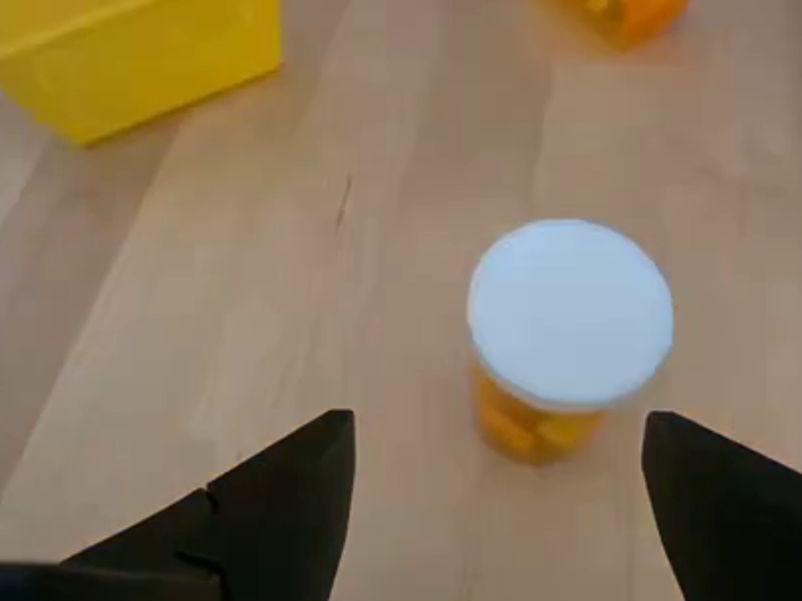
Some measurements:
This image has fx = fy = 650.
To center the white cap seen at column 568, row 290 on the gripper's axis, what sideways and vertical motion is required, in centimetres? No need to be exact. right: 2, up: 1
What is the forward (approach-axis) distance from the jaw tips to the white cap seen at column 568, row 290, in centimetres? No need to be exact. 4
